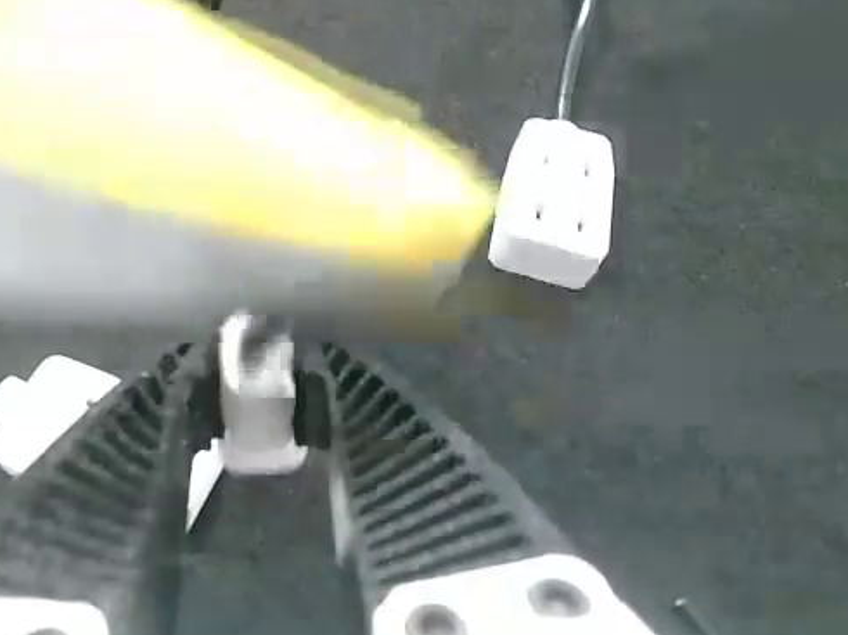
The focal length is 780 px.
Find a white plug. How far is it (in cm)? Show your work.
Location: (554, 215)
Edges: (500, 191), (612, 213)
Apparent size = √((612 - 500)² + (213 - 191)²) = 114 px
Actual size ≈ 3.2 cm
Distance from the camera = focal length · actual size / apparent size = 780 · 3.2 / 114 = 21.9 cm
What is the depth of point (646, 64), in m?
0.286
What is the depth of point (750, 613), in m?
0.188
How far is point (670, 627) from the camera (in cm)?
18.5
